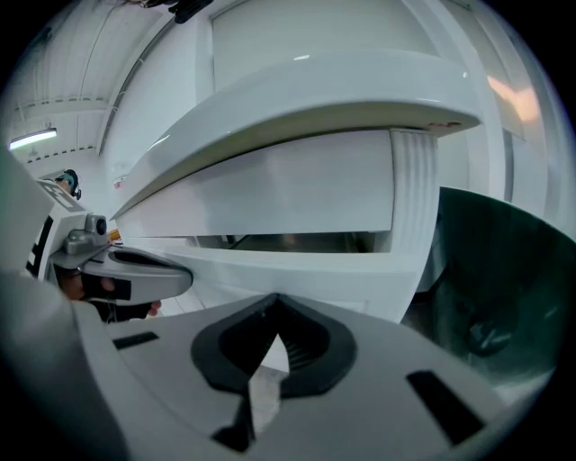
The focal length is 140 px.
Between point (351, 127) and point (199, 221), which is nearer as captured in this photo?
point (351, 127)

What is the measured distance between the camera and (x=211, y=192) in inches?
5.91

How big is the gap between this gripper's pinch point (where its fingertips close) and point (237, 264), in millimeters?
42

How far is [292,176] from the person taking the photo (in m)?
0.117

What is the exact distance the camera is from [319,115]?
0.073 metres

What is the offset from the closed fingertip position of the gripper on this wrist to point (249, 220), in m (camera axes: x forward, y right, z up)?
(0.042, -0.032, 0.064)

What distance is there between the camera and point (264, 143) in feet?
0.357

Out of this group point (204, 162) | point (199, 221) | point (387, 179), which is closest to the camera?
point (387, 179)

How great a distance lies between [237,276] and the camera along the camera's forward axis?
0.377 feet

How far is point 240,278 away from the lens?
0.115 m

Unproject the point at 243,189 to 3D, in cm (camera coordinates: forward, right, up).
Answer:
(13.7, -4.4, 4.3)

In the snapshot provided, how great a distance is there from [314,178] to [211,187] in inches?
4.65

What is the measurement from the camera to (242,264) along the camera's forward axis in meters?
0.110

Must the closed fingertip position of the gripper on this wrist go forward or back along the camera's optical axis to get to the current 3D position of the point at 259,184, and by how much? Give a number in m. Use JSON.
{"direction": "forward", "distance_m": 0.023}

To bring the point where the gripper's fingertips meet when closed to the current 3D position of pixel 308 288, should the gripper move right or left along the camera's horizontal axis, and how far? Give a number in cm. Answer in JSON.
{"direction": "right", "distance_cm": 2.5}

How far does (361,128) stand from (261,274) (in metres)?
0.143

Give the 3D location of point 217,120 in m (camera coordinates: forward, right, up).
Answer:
(0.081, -0.052, 0.084)

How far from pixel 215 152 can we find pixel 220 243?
19.9 centimetres

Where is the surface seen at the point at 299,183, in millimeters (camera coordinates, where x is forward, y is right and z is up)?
(118, 13, 42)

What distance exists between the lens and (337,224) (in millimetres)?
122

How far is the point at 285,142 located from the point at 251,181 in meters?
0.050

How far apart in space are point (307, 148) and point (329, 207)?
0.182ft

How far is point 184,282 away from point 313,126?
0.556ft

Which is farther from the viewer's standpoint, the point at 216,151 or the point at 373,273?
the point at 216,151

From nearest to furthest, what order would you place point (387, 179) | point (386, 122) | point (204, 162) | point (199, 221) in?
1. point (386, 122)
2. point (387, 179)
3. point (204, 162)
4. point (199, 221)

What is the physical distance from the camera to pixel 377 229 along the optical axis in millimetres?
111

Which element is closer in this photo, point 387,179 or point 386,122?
point 386,122
